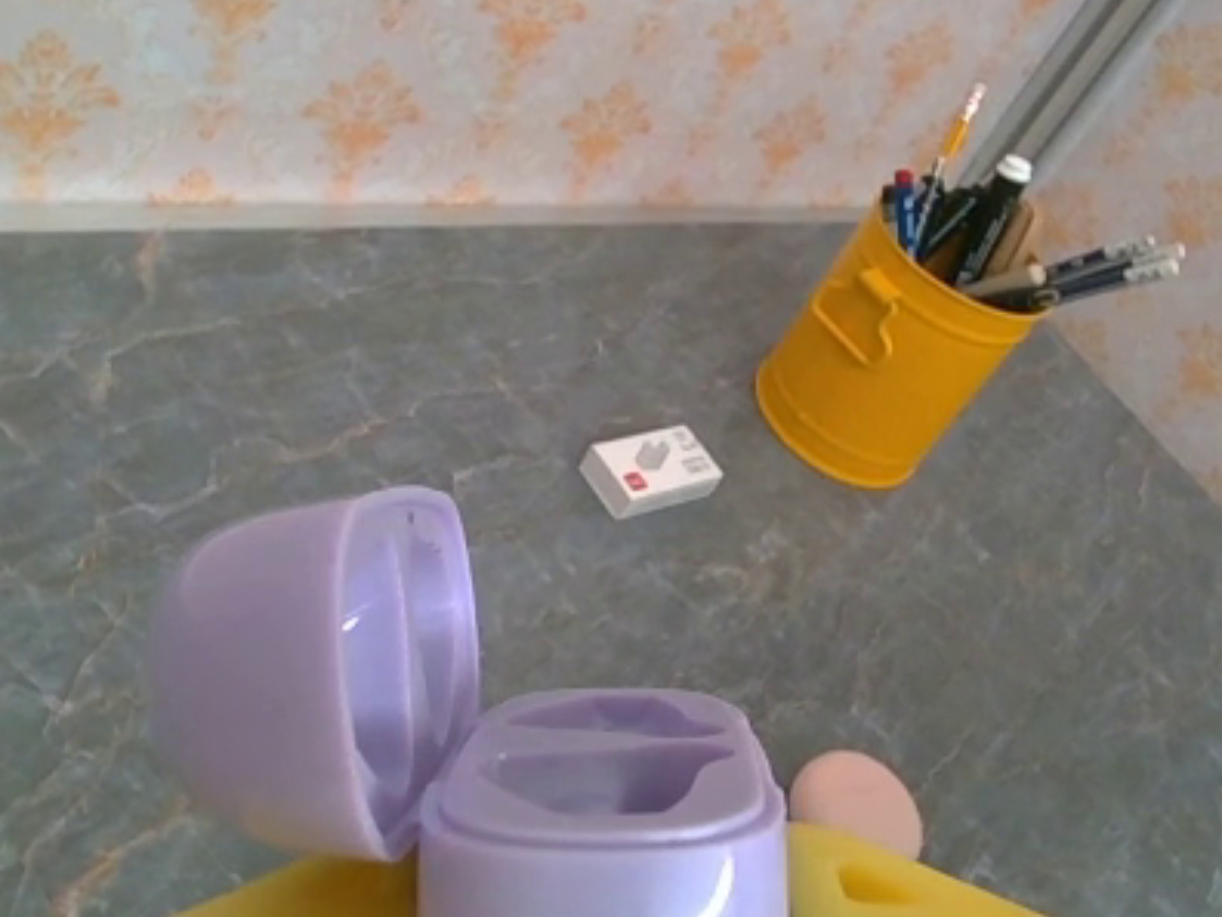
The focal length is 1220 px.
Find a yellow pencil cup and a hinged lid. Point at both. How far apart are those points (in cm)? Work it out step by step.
Yellow pencil cup: pixel (890, 350), depth: about 52.6 cm
Hinged lid: pixel (313, 656), depth: about 7.2 cm
Gap across the image: about 15.4 cm
Depth gap = 52.6 - 7.2 = 45.4 cm
Straight-line distance = sqrt(gap across the image^2 + depth gap^2) = sqrt(15.4^2 + 45.4^2) = 47.9 cm
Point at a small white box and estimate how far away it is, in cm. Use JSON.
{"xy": [655, 470], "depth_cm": 50.8}
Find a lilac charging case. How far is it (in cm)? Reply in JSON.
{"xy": [594, 829], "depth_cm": 6.4}
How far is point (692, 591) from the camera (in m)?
0.490
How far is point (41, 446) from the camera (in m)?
0.414
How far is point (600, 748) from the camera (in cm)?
7.8
